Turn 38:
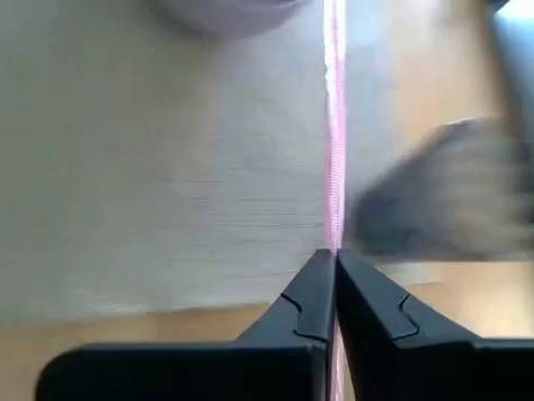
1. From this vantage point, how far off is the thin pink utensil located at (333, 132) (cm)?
about 31.9 centimetres
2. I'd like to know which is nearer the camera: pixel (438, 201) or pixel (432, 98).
pixel (438, 201)
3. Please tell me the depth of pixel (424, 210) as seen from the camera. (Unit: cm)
about 19.0 centimetres
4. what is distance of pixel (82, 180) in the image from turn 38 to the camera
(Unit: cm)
about 24.1 centimetres
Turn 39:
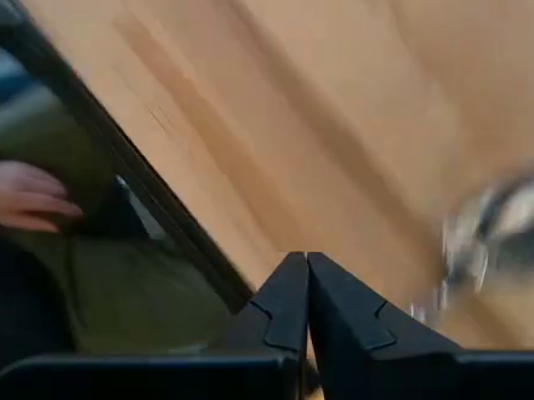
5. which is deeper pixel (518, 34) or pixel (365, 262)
pixel (365, 262)
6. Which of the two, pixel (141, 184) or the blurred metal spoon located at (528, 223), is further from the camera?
pixel (141, 184)
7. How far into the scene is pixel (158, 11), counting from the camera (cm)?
about 19.3 centimetres
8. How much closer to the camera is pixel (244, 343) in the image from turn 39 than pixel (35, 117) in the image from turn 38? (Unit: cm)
18.2 centimetres
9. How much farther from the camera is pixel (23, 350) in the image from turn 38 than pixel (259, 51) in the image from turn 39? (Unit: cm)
3.0 centimetres
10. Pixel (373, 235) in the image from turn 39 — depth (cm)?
about 19.2 centimetres
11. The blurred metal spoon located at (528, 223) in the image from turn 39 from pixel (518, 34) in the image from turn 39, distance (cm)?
about 7.7 centimetres
